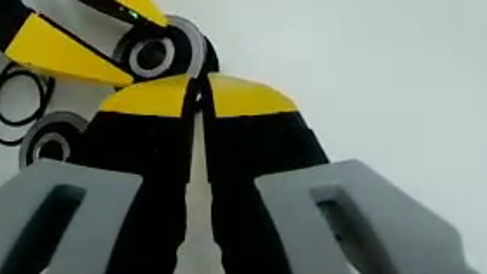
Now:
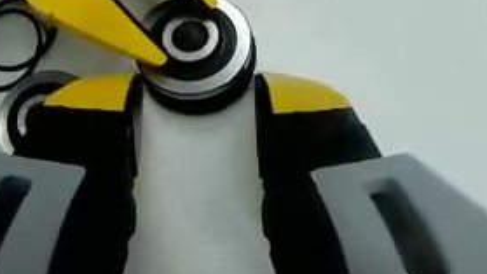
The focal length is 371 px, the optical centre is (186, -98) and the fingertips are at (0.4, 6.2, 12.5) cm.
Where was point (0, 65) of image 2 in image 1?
[15, 121]
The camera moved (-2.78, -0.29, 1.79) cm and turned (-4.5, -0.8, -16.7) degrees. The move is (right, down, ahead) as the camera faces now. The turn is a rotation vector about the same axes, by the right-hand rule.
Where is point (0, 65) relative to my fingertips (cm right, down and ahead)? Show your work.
In image 1: (15, 121)
Lens distortion: too large to triangulate
Depth by eye ≈ 13.9 cm
Right of the camera ≈ -8.3 cm
Down from the camera ≈ 7.3 cm
Offset = (right, down, depth) - fingertips = (-8.3, 7.3, 13.9) - (0.4, 6.2, 12.5) = (-8.7, 1.1, 1.4) cm
Would closing now pinch that exact spot? no
